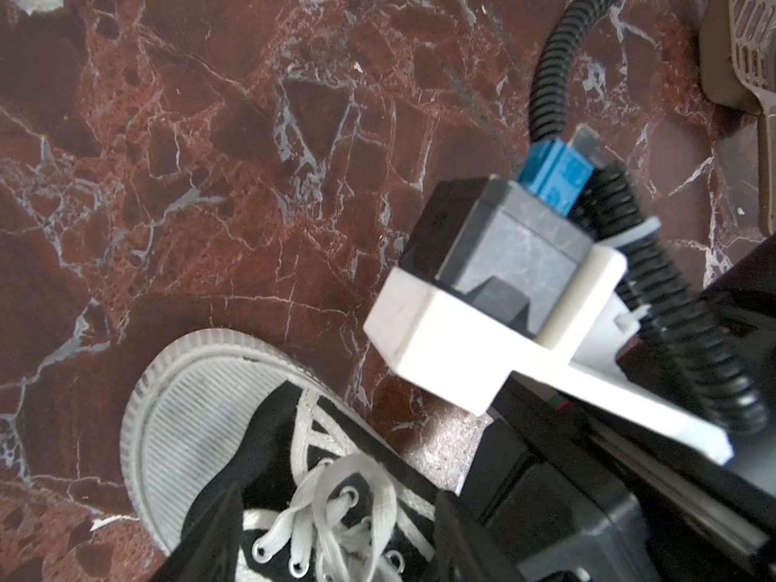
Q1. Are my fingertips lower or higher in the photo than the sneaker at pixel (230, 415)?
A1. Lower.

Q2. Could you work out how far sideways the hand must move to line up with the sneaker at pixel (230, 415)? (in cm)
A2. 4.3 cm to the left.

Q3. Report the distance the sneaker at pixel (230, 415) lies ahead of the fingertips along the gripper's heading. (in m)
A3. 0.050 m.

